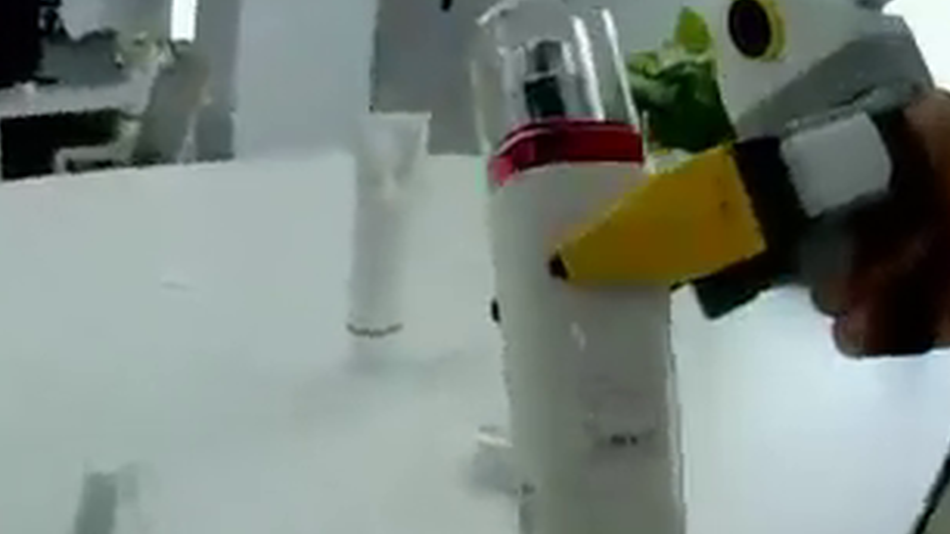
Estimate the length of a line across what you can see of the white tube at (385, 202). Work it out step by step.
Physical size ≈ 15.7 cm
Edge pixels: (372, 337), (395, 112)
Apparent size = sqrt((395 - 372)^2 + (337 - 112)^2) = 226 px
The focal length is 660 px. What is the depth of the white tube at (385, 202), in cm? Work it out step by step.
Distance from the camera = focal length * physical size / apparent size = 660 * 15.7 / 226 = 45.8 cm
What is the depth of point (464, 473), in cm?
37.7
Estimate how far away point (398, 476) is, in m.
0.369
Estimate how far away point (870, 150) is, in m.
0.131
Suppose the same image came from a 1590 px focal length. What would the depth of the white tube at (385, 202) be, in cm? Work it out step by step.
Distance from the camera = focal length * physical size / apparent size = 1590 * 15.7 / 226 = 110.5 cm
